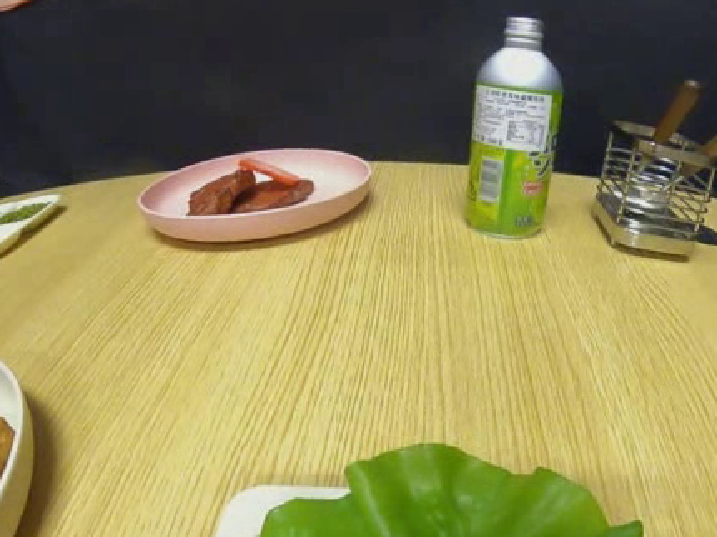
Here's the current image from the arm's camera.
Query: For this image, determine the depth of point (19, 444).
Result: 17.9 centimetres
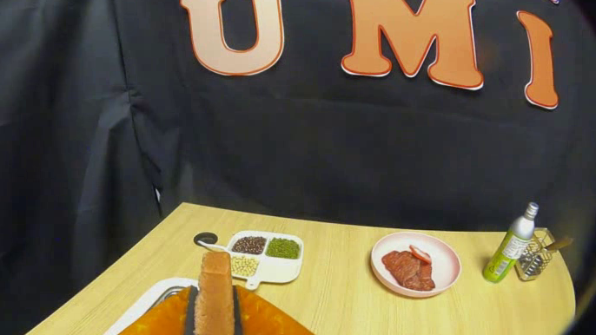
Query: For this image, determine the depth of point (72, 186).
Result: 63.0 centimetres
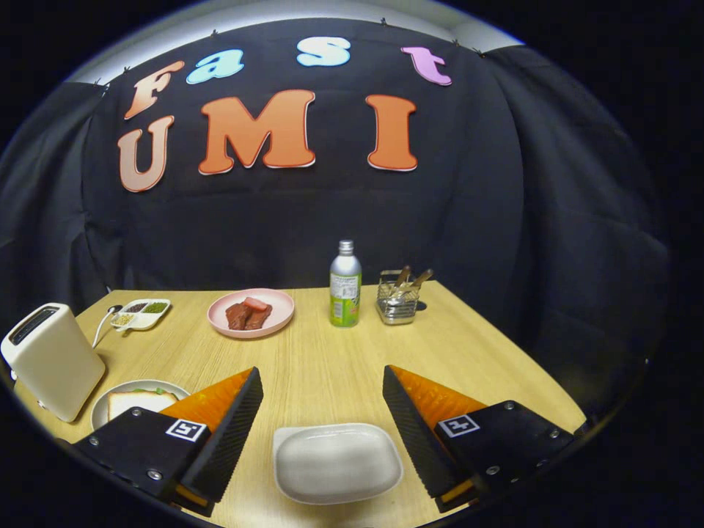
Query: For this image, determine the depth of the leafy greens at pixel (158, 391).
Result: 21.5 centimetres
